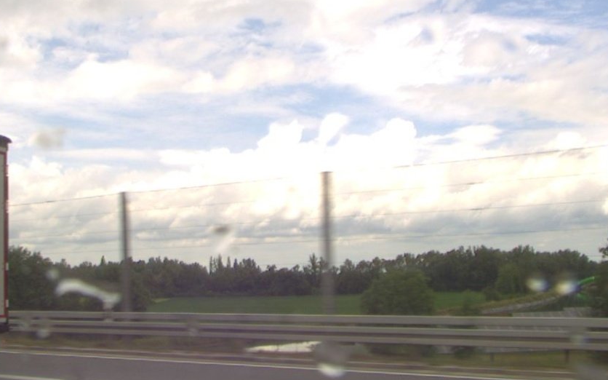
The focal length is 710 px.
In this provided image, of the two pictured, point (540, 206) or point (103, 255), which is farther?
point (103, 255)

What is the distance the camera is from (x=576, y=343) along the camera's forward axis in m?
12.8

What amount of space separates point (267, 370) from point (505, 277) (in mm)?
5158

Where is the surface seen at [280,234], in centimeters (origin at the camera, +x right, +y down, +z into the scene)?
(-59, 104, 1711)

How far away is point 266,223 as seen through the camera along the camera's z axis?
56.5 feet

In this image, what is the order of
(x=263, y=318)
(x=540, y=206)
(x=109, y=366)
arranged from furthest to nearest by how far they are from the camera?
(x=263, y=318)
(x=540, y=206)
(x=109, y=366)

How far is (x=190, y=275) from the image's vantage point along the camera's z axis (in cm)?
1815

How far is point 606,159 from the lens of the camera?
46.9 ft

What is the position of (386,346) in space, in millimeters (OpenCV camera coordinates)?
(1663, 3070, 14517)

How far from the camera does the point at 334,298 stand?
1648 cm

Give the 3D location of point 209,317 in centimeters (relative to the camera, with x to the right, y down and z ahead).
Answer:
(-220, 283, 1634)

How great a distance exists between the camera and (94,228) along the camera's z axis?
1958 cm

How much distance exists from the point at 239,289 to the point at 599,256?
7927 mm

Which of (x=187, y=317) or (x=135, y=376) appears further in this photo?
(x=187, y=317)

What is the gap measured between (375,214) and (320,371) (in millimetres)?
4140

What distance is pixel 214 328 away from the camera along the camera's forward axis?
15970 mm

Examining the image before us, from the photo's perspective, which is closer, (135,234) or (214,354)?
(214,354)

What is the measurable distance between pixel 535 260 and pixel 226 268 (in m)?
7.25

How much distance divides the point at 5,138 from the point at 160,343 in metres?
7.90

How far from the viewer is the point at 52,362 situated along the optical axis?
1470 cm

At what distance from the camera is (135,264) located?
61.8 feet

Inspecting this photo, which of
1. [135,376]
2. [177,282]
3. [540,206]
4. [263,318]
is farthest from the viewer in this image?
[177,282]

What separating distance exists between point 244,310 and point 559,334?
290 inches
